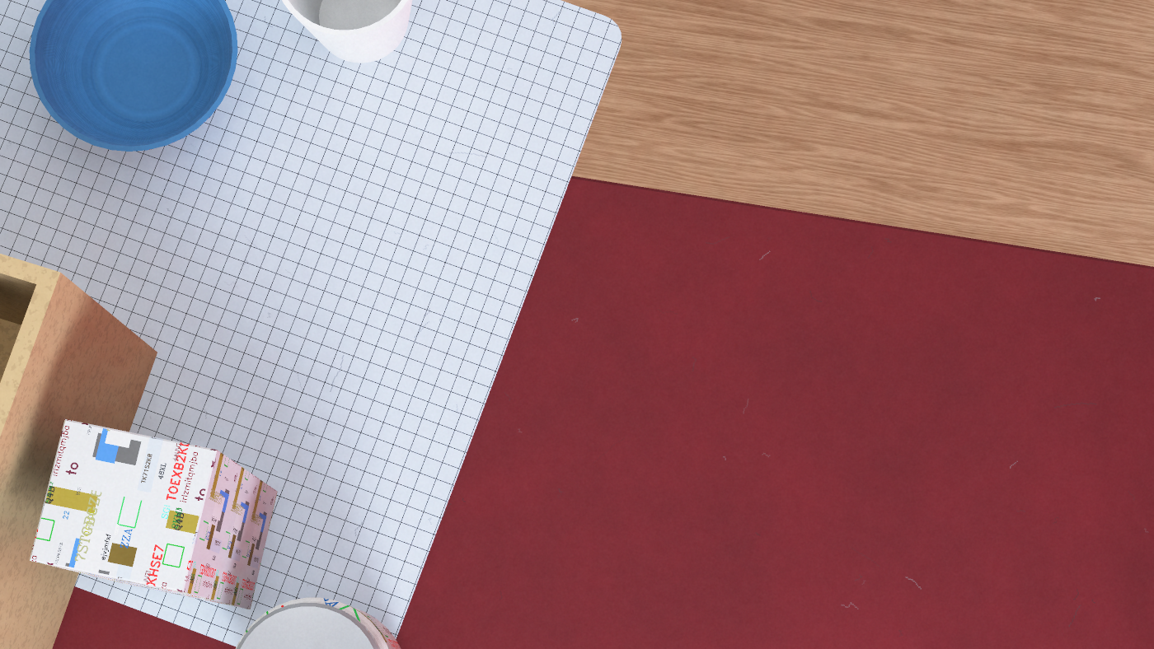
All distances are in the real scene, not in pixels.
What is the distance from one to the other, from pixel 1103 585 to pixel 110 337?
0.558 m

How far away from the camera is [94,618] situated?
1115 millimetres

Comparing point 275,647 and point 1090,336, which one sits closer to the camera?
point 275,647

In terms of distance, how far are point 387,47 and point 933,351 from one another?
14.05 inches

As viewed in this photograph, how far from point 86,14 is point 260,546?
0.324 meters

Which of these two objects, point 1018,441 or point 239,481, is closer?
point 239,481

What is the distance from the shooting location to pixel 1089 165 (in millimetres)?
2136

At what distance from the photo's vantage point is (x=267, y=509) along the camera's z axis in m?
1.104

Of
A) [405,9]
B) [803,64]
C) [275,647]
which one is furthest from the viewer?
[803,64]

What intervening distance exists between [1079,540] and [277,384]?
0.459m

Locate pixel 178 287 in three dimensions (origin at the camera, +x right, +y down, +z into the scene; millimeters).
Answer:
(-227, -21, 1147)

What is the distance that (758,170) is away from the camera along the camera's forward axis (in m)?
2.134

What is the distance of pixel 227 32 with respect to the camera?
1.141m

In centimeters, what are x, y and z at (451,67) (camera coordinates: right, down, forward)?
(-7.3, -15.0, 117.1)

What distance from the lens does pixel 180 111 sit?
116.0 cm

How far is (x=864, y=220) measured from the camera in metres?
2.124

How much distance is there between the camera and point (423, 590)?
111.8cm
